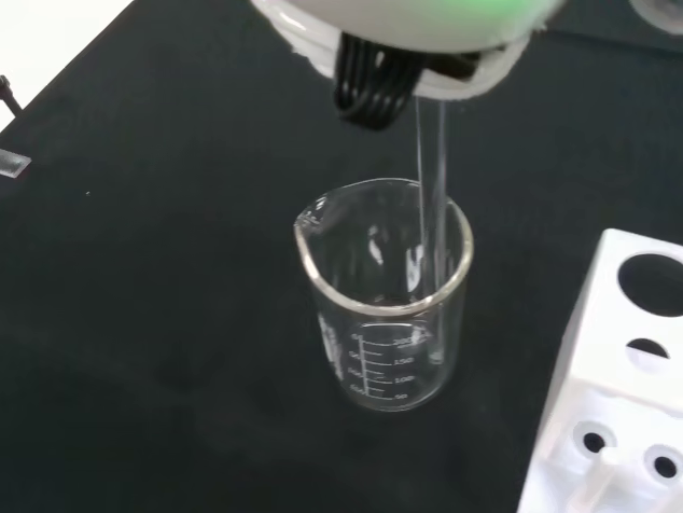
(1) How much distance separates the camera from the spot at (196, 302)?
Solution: It's roughly 36.7 centimetres from the lens.
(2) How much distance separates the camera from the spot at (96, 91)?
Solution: It's roughly 48.7 centimetres from the lens.
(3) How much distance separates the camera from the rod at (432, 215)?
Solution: It's roughly 27.9 centimetres from the lens.
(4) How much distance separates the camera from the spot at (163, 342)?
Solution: It's roughly 35.2 centimetres from the lens.
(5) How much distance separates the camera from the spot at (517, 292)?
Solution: It's roughly 35.3 centimetres from the lens.
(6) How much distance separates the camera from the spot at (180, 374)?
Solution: It's roughly 34.0 centimetres from the lens.
